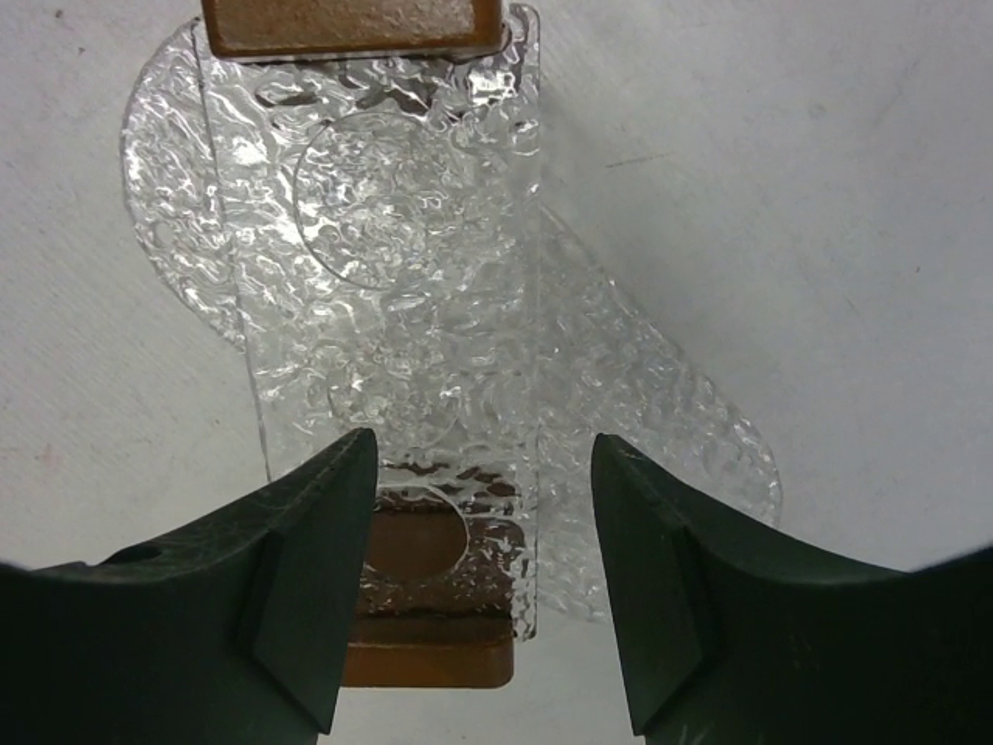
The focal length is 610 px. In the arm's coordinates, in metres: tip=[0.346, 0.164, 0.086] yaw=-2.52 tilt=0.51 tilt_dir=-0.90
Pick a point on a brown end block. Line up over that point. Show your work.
Brown end block: at (245, 30)
Where the gripper would land: (483, 421)
Gap right in the image: about -0.046 m
Gap up in the image: about 0.090 m
Image right, in the arm's axes = (cos(yaw), sin(yaw)) = (cos(-2.52), sin(-2.52)) = (-0.813, -0.582)
Image up, in the arm's axes = (-sin(yaw), cos(yaw)) = (0.582, -0.813)
Move = gap right * image right + gap up * image up = -0.046 * (-0.813, -0.582) + 0.090 * (0.582, -0.813) = (0.090, -0.046) m
Goal = tip + move = (0.346, 0.164) + (0.090, -0.046) = (0.436, 0.118) m
Length of the move = sqrt(0.090^2 + (-0.046)^2) = 0.101 m
Lined up to begin with (within 0.02 m)? 0.101 >= 0.02, so no
